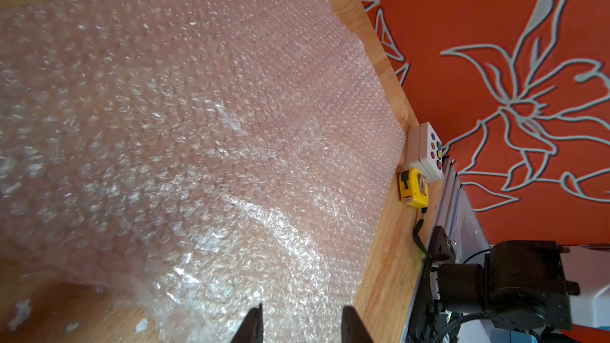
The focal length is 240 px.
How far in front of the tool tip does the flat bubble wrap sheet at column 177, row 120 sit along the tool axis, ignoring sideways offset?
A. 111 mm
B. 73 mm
A
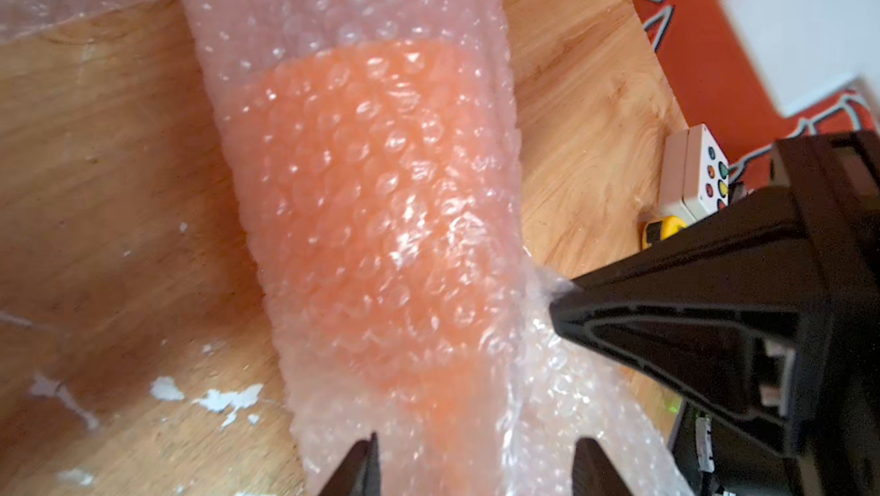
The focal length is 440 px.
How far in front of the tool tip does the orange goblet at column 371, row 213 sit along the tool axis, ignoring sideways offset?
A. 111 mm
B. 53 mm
B
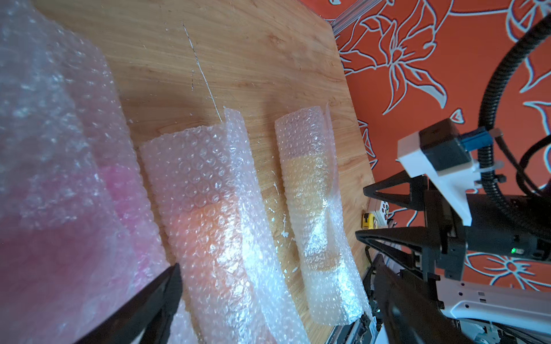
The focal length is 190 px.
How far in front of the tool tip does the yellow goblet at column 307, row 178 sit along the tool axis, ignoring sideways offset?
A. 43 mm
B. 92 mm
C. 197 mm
C
